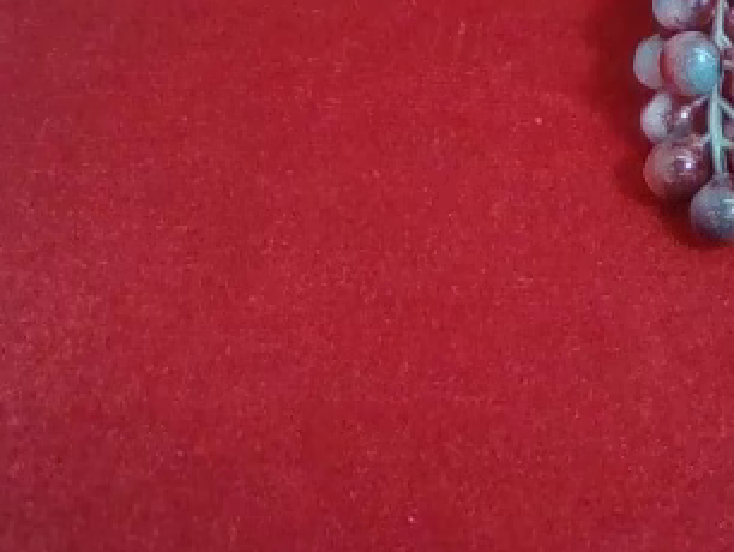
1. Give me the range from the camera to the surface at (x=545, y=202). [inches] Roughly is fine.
About 17 inches
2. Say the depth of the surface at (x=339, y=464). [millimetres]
About 387 millimetres
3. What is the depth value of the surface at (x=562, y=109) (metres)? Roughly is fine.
About 0.45 metres
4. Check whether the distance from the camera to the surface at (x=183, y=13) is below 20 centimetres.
No
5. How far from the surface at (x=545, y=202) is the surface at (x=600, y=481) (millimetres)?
About 89 millimetres
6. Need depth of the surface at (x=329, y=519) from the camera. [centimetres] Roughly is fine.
About 38 centimetres
